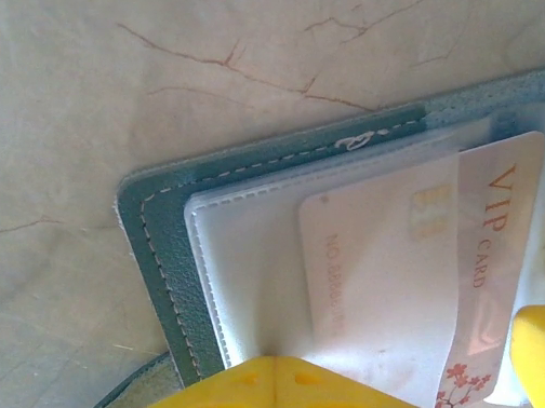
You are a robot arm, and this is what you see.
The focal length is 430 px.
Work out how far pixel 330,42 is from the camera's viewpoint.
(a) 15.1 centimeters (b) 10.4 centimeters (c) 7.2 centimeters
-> (c) 7.2 centimeters
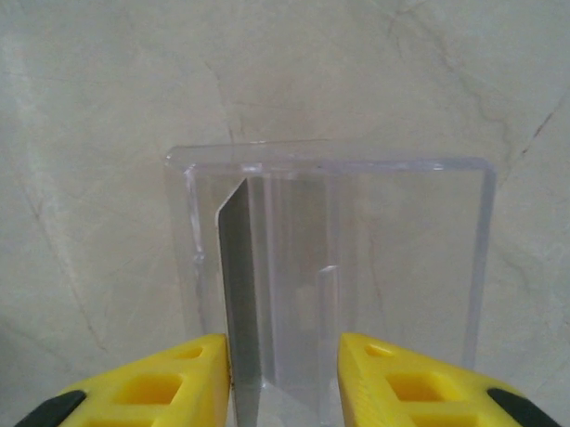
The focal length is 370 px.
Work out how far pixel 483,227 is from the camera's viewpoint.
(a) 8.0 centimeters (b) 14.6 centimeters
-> (b) 14.6 centimeters
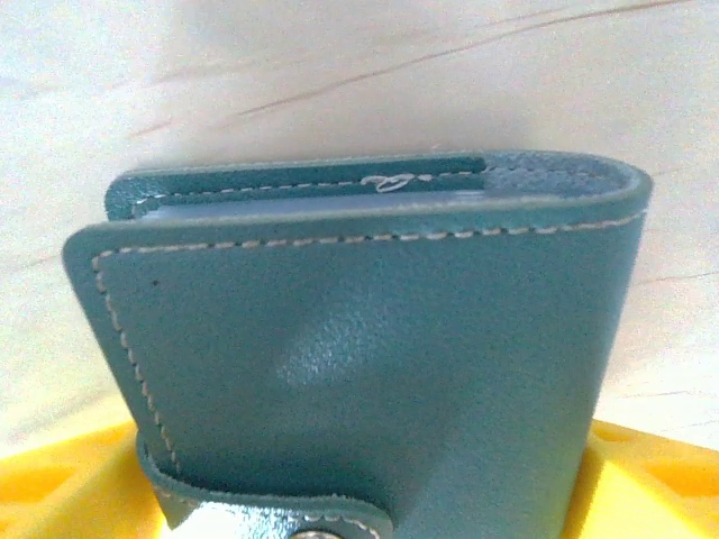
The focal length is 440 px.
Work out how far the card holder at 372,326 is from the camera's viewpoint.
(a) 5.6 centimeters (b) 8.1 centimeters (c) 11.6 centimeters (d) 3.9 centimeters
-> (a) 5.6 centimeters
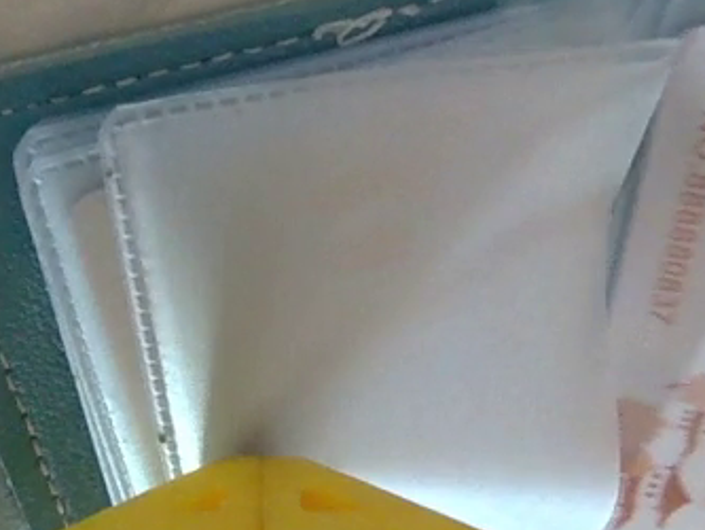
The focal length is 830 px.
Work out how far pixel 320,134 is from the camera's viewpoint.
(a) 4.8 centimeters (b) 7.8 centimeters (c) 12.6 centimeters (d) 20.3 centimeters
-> (b) 7.8 centimeters
